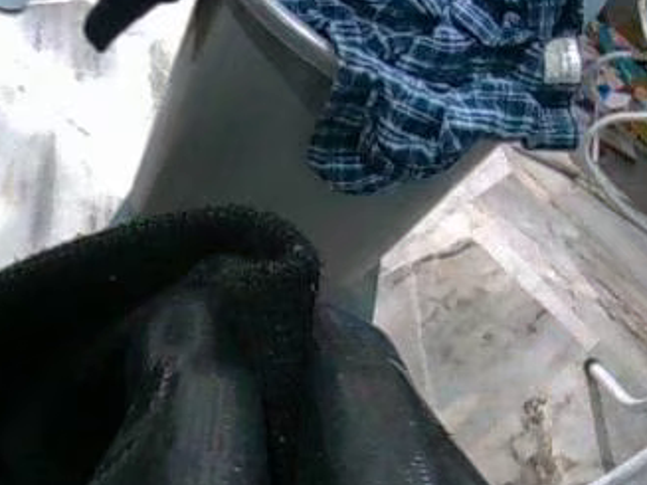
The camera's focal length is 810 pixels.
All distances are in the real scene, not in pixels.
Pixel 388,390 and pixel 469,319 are 138.9 cm apart.
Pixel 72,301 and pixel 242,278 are 3.3 cm apart.
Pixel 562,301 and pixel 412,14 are 115.6 cm apart.
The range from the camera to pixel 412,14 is 57.4 cm.
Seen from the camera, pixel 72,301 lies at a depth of 10.4 cm.
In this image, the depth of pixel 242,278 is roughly 8.4 cm.
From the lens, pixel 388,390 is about 7.1 cm away.
